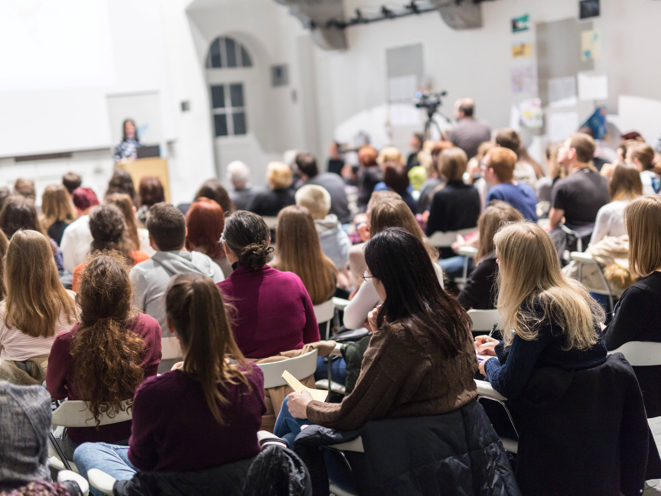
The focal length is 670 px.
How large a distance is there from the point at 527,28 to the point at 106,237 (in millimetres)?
6679

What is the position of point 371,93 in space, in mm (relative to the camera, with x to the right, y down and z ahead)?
(686, -2602, 11215)

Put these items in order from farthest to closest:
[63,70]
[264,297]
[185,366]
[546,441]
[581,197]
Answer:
[63,70], [581,197], [264,297], [546,441], [185,366]

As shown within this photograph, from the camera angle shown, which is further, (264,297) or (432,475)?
(264,297)

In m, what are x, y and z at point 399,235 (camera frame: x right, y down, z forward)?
(0.21, -0.04, 2.03)

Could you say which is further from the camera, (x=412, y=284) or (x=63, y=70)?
(x=63, y=70)

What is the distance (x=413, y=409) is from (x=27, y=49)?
29.9 feet

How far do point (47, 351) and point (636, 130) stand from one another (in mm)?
6676

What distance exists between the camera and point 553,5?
318 inches

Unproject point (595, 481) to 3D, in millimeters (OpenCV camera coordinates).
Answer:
(866, 761, 2162)

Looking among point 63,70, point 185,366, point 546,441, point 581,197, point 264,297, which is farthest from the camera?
point 63,70

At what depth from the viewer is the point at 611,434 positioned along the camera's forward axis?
2.16 m

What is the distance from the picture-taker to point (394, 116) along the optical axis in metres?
10.9

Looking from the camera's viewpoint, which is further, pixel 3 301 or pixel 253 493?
pixel 3 301

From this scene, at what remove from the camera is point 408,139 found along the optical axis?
10.6m

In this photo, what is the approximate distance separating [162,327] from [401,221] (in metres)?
1.26

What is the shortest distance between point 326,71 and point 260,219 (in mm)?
9681

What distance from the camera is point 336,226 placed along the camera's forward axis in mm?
4496

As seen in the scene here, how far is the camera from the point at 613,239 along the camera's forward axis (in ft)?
12.4

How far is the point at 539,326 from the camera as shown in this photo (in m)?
2.12

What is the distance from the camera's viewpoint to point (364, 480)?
202 centimetres

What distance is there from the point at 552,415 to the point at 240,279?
4.17 ft

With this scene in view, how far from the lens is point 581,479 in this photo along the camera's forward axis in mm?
2162
